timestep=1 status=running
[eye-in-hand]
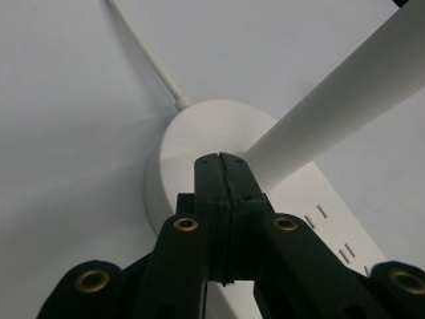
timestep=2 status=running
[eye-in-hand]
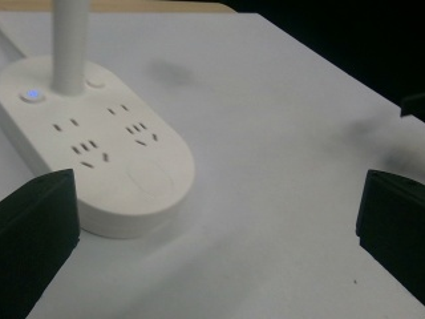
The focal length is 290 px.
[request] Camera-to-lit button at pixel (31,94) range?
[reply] 7.8 inches
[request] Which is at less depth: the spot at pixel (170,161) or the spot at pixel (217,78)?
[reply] the spot at pixel (170,161)
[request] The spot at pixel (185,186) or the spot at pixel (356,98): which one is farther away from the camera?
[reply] the spot at pixel (356,98)
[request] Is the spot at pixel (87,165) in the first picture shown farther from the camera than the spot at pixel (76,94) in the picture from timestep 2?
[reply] no
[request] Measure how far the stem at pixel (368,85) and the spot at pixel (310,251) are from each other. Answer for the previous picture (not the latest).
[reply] 2.2 inches
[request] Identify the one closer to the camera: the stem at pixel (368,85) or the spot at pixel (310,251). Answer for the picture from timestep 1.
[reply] the spot at pixel (310,251)
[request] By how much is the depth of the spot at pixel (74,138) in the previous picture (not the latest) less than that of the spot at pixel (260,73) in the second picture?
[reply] 11.4 inches
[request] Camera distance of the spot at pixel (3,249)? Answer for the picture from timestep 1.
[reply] 4.5 inches
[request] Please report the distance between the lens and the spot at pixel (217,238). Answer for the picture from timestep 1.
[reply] 3.1 inches
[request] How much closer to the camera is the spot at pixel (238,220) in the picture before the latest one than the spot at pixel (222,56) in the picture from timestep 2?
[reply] 14.0 inches
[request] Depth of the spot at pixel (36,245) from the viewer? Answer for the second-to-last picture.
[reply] 4.7 inches
